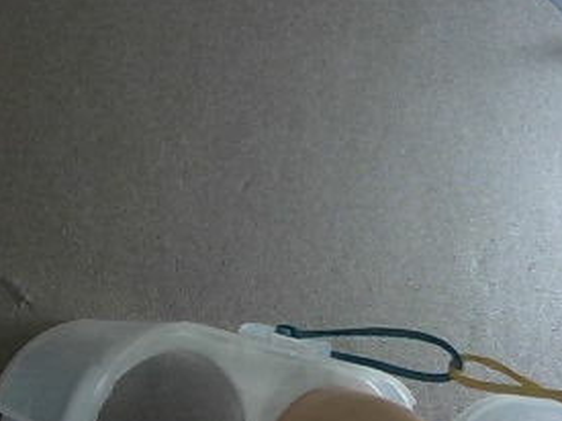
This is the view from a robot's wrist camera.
Q1. So how far away from us is the surface at (483, 52) in this picture?
[a] 1.239 m
[b] 2.427 m
[c] 0.632 m
[d] 0.323 m
A1. d

Q2. Looking at this photo, what's the depth of the surface at (29, 397)?
[a] 0.186 m
[b] 0.303 m
A2. a

Q3. Report the point-to-point distance between the surface at (313, 17) and the surface at (473, 195).
[a] 0.058 m
[b] 0.091 m
A3. b

Q4. What depth would a depth sensor at the camera report for the surface at (473, 195)?
[a] 0.603 m
[b] 0.318 m
[c] 0.168 m
A4. b

Q5. Work out how far the surface at (303, 419) is from the camera's viewpoint.
[a] 0.432 m
[b] 0.205 m
[c] 0.046 m
[d] 0.097 m
A5. b

